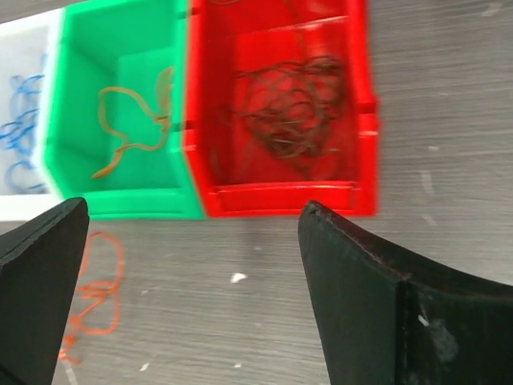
1. Which way in the frame, right or left, does the green bin at 123,44 need to be nudged to align with the gripper?
right
2. The red bin at 244,32 needs to end up where the white bin at 4,49 is; how far left/right, up/down and forward/back should it go by the camera's axes?
23.5 cm to the left, 0.2 cm down and 4.9 cm forward
